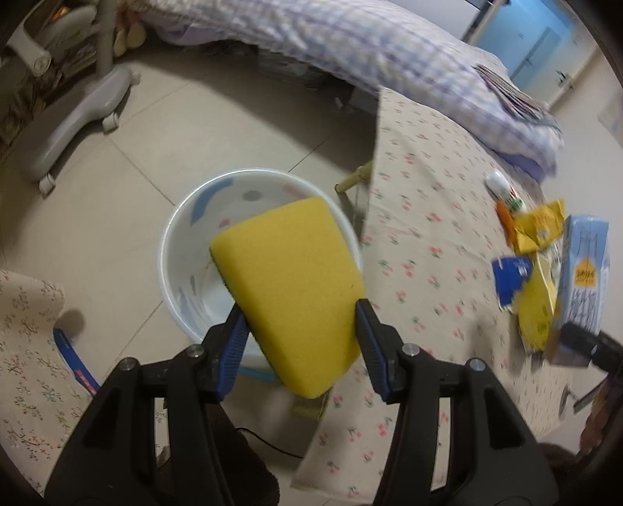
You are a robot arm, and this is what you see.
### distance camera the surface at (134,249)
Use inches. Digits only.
17.9

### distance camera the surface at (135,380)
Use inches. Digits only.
2.1

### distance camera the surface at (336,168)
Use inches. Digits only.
26.3

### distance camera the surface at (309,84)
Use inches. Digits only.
30.7

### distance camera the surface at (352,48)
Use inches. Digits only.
15.9

